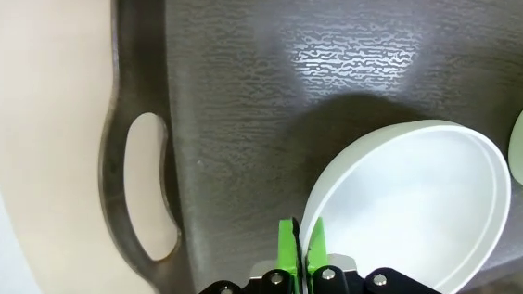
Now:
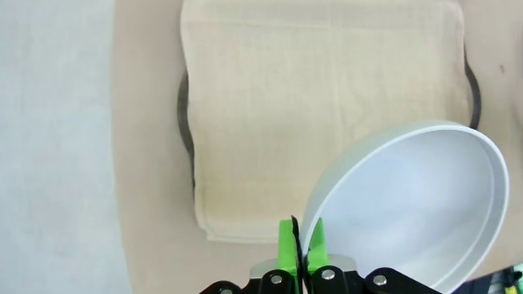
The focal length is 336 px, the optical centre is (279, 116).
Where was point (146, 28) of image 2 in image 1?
out of view
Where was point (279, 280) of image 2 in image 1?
on the gripper
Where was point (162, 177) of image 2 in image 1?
out of view
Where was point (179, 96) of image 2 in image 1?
[166, 154]
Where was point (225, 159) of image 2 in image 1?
hidden
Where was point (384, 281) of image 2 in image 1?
on the gripper
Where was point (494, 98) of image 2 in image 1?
out of view
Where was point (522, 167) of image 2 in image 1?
out of view
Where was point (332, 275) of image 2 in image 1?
on the gripper
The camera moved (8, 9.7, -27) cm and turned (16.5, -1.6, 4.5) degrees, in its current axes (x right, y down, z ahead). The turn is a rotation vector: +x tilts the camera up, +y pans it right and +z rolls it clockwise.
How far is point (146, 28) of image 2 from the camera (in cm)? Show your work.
Same point in image 1: out of view, so can't triangulate
Depth ≈ 41.8 cm
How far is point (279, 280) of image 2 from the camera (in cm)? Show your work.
Same point in image 1: it moves with the camera, so can't triangulate
Depth ≈ 9.9 cm
